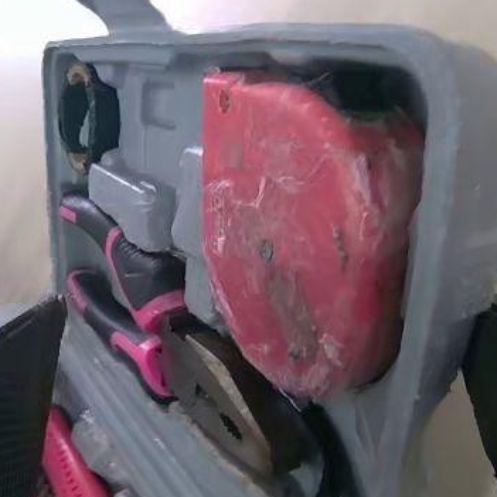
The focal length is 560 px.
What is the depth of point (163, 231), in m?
0.161
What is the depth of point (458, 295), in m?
0.078
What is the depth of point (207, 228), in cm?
12.0
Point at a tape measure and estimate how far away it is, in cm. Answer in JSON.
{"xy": [310, 244], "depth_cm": 8.8}
